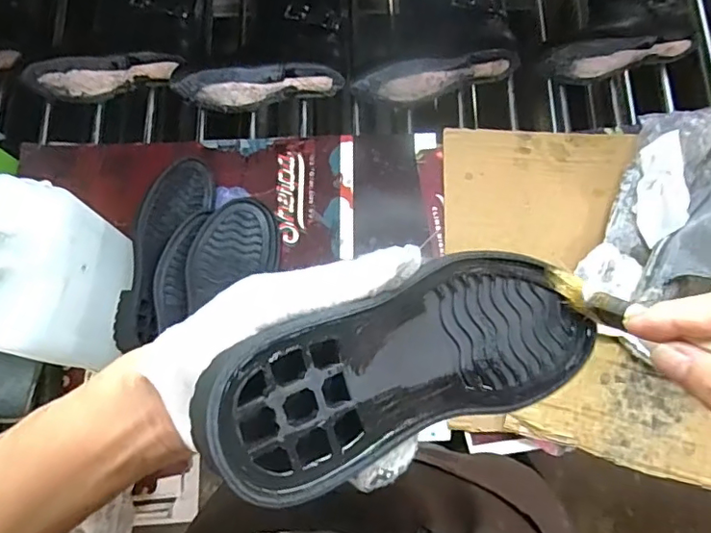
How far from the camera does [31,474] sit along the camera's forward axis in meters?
0.243

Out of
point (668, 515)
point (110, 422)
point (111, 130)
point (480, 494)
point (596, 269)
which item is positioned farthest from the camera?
point (668, 515)

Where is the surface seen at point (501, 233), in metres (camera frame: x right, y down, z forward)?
(0.155, -0.035, 0.574)

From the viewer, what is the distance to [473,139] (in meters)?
0.598

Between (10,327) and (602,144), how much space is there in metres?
0.584

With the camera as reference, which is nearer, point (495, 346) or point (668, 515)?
point (495, 346)

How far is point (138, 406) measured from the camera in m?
0.240

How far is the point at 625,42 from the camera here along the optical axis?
62.3 cm

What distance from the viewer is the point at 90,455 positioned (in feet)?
0.806

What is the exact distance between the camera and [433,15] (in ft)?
2.130

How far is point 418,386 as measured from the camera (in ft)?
0.748

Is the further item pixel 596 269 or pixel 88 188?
pixel 88 188

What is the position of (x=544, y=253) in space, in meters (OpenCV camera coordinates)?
(0.198, -0.014, 0.566)

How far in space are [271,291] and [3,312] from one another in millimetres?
293

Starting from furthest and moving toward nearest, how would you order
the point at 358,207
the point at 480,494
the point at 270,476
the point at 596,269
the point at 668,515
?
the point at 668,515 → the point at 358,207 → the point at 596,269 → the point at 480,494 → the point at 270,476

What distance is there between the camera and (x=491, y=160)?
59.4cm

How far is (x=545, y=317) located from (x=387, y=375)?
0.365 ft

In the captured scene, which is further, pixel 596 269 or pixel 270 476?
pixel 596 269

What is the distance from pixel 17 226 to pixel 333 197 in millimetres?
294

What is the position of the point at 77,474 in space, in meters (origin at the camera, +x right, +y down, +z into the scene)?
(-0.122, 0.092, 0.247)

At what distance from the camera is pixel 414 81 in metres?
0.634

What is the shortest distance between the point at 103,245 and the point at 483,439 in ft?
1.292

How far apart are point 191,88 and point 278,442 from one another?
554mm
